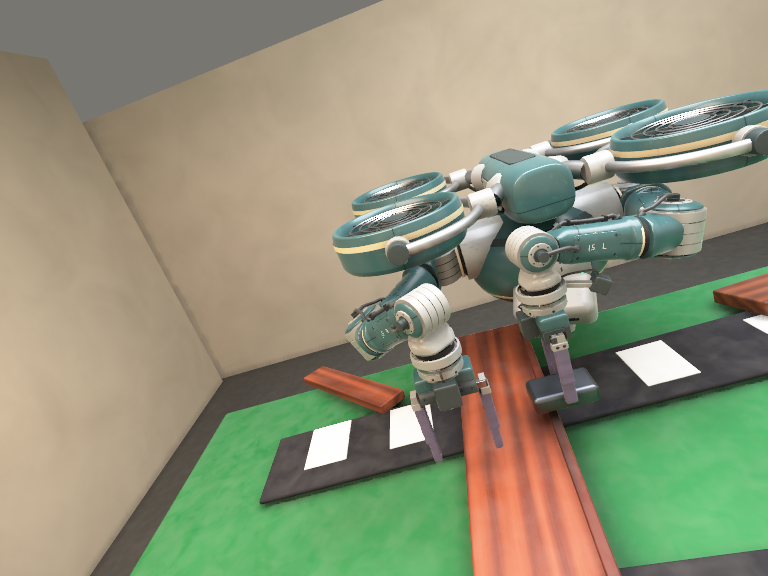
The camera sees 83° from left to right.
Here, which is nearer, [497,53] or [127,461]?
[127,461]

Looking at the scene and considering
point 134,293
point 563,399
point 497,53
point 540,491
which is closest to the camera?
point 540,491

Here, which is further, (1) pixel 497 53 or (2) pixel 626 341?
(1) pixel 497 53

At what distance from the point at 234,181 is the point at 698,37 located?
2761 millimetres

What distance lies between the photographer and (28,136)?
2192mm

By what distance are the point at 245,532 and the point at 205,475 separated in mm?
251

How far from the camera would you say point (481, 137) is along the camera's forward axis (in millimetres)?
2578

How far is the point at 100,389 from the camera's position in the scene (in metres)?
2.17

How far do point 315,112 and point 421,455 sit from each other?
89.43 inches

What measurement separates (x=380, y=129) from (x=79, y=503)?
7.862 ft

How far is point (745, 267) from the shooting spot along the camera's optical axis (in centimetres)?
232.4

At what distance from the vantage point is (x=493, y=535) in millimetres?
549

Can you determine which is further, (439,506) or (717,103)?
(717,103)

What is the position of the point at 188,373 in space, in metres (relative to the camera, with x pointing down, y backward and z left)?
(0.564, -2.859, 1.289)

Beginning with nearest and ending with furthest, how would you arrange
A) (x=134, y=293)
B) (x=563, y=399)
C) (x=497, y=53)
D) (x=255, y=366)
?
1. (x=563, y=399)
2. (x=497, y=53)
3. (x=134, y=293)
4. (x=255, y=366)

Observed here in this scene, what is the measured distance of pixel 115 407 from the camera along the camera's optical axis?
7.287 ft

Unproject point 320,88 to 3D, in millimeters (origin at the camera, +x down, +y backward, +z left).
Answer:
(-1158, -2515, 368)

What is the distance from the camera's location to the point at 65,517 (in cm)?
181.6

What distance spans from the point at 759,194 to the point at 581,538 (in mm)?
3076

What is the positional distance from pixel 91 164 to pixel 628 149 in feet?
9.42

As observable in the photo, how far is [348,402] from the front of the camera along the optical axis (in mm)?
1064

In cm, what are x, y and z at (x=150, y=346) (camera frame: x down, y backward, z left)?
(35.0, -259.2, 139.6)

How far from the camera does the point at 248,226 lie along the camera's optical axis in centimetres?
283.0
